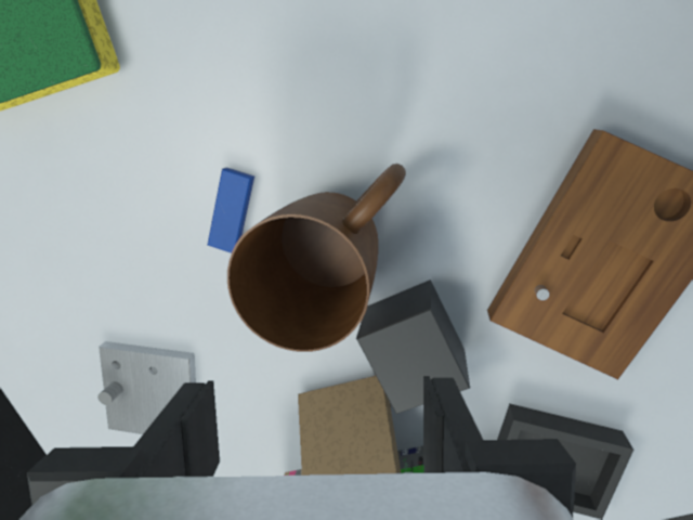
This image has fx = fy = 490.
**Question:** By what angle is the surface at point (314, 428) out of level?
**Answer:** 48 degrees

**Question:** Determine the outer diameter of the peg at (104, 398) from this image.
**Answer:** 1.1 centimetres

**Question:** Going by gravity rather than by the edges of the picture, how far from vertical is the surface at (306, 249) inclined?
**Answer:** 90 degrees

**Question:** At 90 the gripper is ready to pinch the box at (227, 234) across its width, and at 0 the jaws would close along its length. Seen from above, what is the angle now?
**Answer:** 72 degrees

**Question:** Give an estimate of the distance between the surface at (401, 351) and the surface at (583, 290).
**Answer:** 11.2 centimetres

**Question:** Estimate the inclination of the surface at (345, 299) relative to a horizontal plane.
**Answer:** 86 degrees

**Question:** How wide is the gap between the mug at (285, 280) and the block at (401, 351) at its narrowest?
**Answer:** 1.5 centimetres

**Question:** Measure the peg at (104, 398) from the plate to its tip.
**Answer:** 1.4 centimetres

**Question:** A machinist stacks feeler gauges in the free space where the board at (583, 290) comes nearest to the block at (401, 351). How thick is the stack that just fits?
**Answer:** 2.3 centimetres

